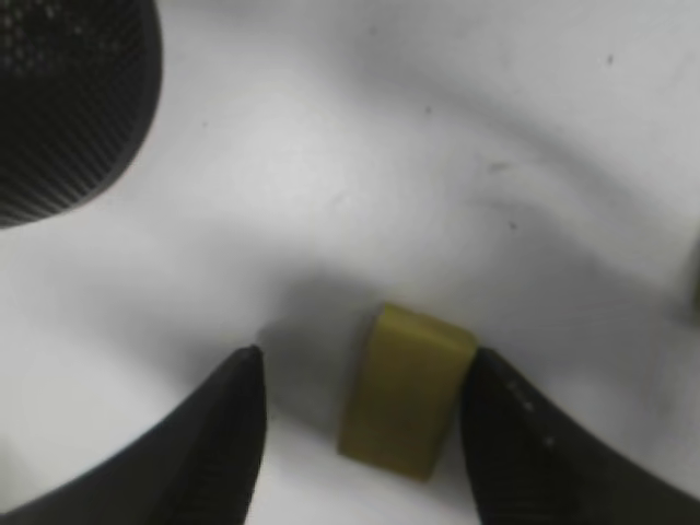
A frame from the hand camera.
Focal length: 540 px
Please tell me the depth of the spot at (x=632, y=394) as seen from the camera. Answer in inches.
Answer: 4.9 inches.
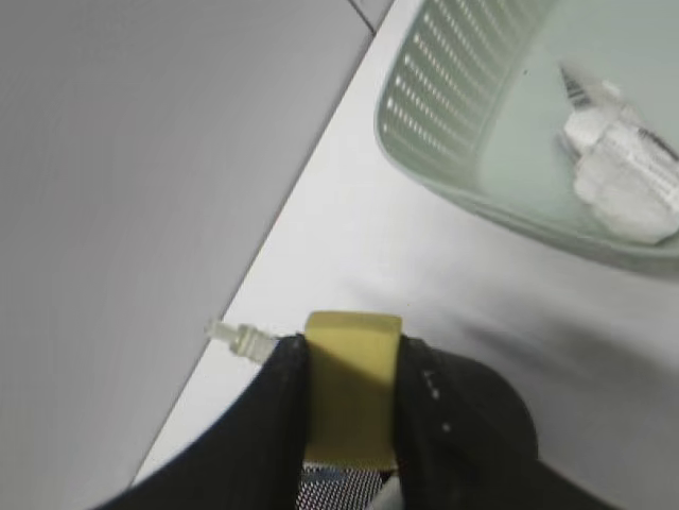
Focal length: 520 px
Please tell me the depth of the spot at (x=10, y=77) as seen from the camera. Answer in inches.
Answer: 8.2 inches.
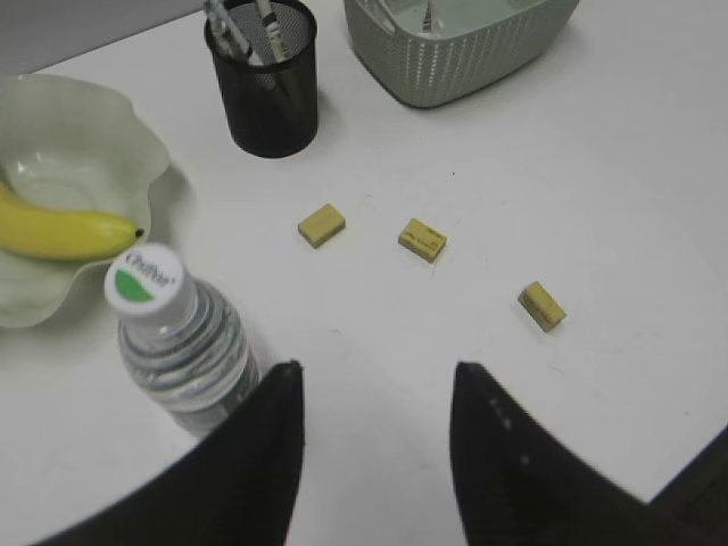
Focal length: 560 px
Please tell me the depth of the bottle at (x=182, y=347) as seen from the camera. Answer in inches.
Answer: 9.7 inches.
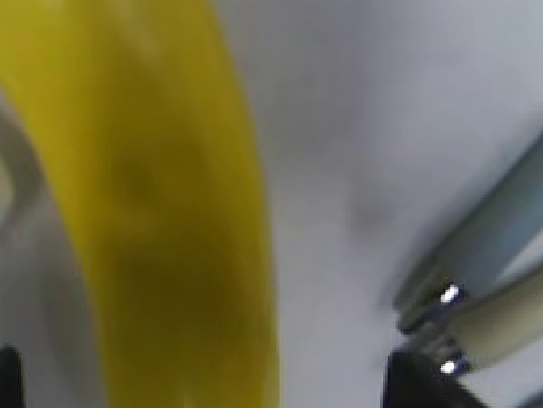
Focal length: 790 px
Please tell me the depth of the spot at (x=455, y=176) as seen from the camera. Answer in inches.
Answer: 6.8 inches.
